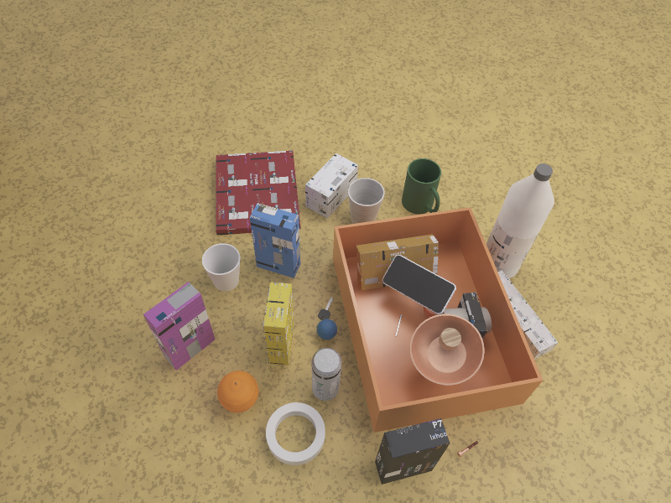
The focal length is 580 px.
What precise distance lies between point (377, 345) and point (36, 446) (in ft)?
2.184

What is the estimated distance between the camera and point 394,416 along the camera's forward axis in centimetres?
103.9

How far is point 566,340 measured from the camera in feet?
3.996

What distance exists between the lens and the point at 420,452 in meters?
0.917

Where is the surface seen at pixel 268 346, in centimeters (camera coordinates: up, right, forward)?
(-18.0, -12.6, 110.2)

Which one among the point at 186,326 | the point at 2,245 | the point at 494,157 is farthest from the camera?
the point at 494,157

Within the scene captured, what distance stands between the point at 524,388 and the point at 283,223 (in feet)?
1.786

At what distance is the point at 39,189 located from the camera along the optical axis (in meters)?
1.403

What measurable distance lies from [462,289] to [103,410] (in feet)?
2.524

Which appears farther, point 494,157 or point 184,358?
point 494,157

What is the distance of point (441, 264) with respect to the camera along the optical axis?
1313 millimetres

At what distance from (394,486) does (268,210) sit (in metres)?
0.569

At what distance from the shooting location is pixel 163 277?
4.185 ft

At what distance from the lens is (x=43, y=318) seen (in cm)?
121.0

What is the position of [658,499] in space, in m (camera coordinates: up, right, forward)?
(-0.444, 0.579, 1.045)

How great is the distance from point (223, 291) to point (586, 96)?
115.8 cm

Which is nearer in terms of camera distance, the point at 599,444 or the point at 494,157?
the point at 599,444

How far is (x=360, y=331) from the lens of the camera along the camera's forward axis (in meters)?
1.082

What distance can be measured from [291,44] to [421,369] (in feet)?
3.608

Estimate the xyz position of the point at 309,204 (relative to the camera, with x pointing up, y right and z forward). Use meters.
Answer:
(0.112, -0.063, 1.381)

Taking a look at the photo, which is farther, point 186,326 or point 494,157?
point 494,157

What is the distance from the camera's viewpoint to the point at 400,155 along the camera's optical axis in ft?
4.931

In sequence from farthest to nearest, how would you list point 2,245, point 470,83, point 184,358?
point 470,83 > point 2,245 > point 184,358
